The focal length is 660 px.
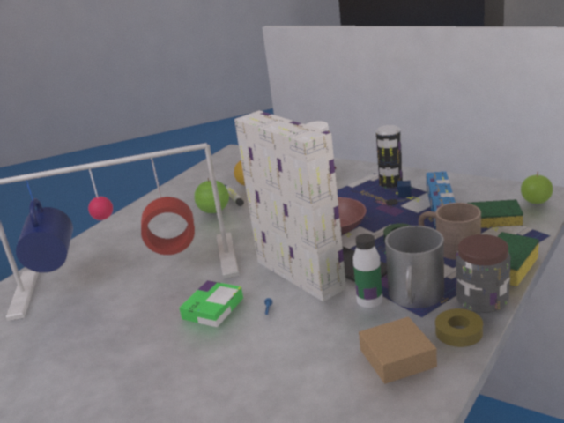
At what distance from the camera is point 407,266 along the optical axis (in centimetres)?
101.7

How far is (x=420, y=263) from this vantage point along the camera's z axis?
3.370 ft

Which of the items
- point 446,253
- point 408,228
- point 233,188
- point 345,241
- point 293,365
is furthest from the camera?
point 233,188

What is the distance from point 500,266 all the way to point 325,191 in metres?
0.287

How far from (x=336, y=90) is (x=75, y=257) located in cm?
88.2

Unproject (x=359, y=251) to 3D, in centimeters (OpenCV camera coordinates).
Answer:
(12.4, 6.4, 104.9)

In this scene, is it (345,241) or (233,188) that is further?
(233,188)

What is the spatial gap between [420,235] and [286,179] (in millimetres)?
244

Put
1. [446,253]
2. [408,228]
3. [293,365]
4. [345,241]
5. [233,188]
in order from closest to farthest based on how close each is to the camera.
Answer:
1. [293,365]
2. [408,228]
3. [446,253]
4. [345,241]
5. [233,188]

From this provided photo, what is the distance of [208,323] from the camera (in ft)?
3.584

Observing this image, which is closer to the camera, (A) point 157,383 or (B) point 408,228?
(A) point 157,383

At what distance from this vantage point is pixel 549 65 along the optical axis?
1518 millimetres

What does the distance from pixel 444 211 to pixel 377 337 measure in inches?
13.87

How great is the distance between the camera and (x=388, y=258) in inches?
41.86

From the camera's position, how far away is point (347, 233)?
51.64 inches

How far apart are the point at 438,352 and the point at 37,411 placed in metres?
0.588

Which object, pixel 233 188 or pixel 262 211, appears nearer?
pixel 262 211

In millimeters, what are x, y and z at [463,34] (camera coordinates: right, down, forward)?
(437, -426, 1597)

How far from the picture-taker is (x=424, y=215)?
121.3 cm

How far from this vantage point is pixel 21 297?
48.30 inches

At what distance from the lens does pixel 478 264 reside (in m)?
0.995

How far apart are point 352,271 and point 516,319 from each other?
0.283m

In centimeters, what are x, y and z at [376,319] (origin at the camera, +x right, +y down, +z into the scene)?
(15.1, 17.2, 105.3)
